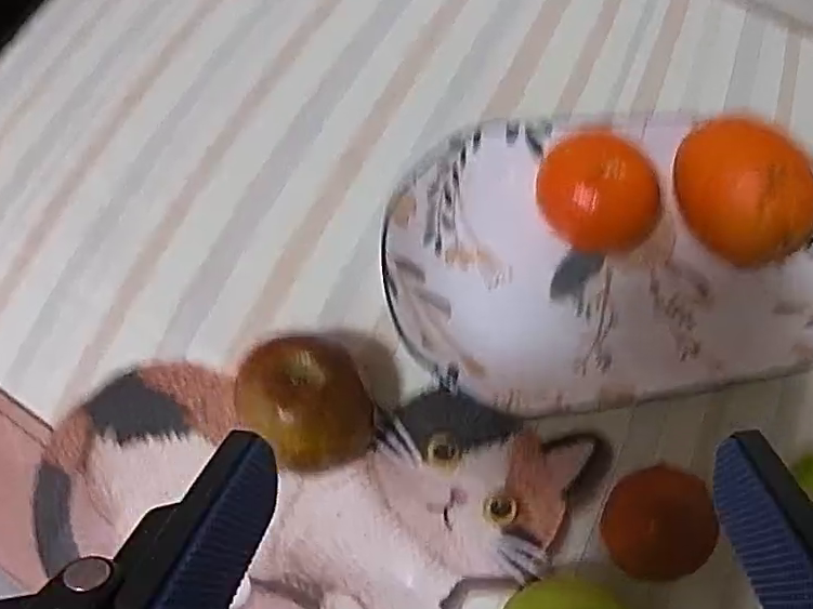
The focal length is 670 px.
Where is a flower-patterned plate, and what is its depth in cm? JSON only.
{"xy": [532, 325], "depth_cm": 33.6}
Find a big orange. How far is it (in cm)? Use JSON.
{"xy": [748, 198], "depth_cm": 30.4}
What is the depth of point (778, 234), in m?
0.305
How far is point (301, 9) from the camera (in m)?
0.422
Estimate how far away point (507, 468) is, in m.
0.312
